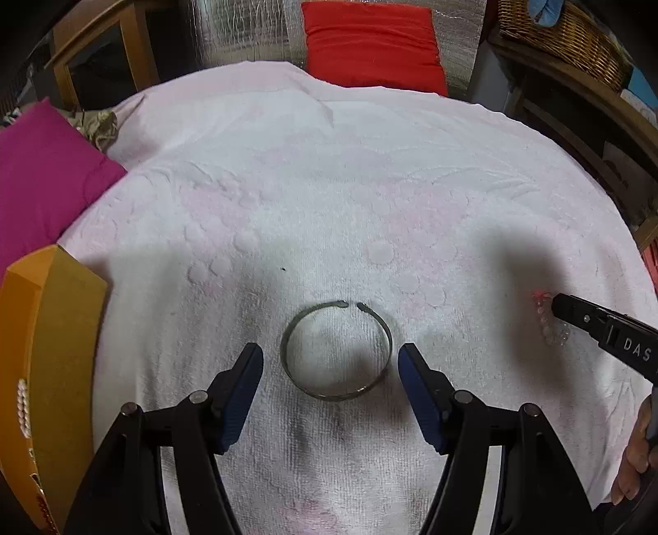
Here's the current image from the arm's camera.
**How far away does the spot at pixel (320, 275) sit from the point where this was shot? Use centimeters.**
About 16.6 centimeters.

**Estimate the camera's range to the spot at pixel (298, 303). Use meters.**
It's roughly 0.157 meters from the lens.

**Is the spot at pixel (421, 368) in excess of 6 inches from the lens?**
no

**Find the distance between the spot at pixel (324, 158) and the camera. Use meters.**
The spot at pixel (324, 158) sits about 0.234 meters away.

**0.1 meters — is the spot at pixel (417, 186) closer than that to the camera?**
no

